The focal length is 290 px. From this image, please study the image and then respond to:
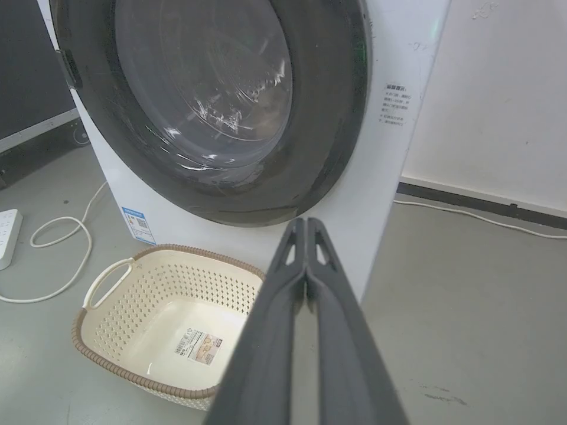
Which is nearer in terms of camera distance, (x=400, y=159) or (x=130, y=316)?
(x=400, y=159)

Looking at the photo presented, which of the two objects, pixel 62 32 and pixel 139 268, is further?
pixel 139 268

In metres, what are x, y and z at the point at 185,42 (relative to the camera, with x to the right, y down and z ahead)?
(-0.149, -0.260, 0.442)

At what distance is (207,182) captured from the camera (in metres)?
0.486

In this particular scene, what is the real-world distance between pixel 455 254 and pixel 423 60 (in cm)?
64.8

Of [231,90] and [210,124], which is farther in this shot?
[210,124]

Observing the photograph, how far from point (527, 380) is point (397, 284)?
0.309m

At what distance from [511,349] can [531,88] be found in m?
0.635

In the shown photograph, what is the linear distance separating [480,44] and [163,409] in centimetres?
105.1

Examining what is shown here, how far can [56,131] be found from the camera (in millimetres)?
1262

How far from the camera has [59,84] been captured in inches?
42.55

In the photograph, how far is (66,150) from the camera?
1266 millimetres

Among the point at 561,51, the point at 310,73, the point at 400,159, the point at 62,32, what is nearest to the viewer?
the point at 310,73

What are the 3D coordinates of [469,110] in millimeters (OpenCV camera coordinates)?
(517, -284, 766)

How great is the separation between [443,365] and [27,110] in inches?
57.14

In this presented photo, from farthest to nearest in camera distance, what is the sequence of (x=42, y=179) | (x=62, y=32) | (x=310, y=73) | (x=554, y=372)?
(x=42, y=179) → (x=554, y=372) → (x=62, y=32) → (x=310, y=73)

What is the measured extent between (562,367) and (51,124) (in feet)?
5.496

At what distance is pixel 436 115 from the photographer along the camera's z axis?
809 millimetres

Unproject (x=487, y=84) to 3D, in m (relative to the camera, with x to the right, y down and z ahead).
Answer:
(0.535, -0.338, 0.715)

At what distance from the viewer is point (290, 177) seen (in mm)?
404

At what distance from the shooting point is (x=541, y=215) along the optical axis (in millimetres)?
833

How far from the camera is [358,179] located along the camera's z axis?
0.414 m

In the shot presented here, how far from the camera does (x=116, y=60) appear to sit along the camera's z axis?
464 millimetres
